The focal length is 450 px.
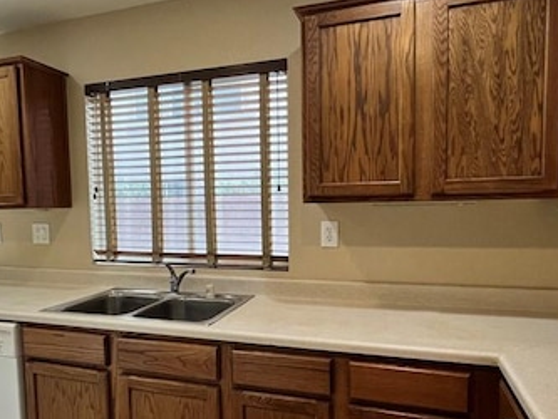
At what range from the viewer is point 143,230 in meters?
2.55

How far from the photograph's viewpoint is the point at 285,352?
162cm

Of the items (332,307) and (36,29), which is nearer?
(332,307)

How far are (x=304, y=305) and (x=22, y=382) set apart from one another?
137cm

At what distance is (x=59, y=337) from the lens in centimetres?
191

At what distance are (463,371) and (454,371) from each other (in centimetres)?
2

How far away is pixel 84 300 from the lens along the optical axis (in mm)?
2206

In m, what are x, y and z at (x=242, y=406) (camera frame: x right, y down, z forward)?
(-0.15, 0.76, 1.66)

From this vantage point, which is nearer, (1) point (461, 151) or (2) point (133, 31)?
(1) point (461, 151)

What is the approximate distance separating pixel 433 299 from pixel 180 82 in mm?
1678

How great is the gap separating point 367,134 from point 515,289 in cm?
92

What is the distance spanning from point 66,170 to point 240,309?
143 cm

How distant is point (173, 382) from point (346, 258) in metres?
0.98

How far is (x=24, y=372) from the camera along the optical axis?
1.97 metres

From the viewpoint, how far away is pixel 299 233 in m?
2.24

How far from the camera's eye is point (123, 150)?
257 cm

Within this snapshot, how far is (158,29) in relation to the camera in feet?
8.08

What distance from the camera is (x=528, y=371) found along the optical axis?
1.29m

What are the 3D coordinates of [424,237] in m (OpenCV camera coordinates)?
(0.65, 0.14, 2.08)

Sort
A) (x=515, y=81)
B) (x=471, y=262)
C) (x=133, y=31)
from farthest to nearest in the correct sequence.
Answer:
(x=133, y=31), (x=471, y=262), (x=515, y=81)

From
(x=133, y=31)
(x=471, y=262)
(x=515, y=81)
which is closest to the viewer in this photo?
(x=515, y=81)

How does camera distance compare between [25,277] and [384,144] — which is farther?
[25,277]

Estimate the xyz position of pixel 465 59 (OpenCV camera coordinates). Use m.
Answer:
(0.67, -0.54, 1.74)
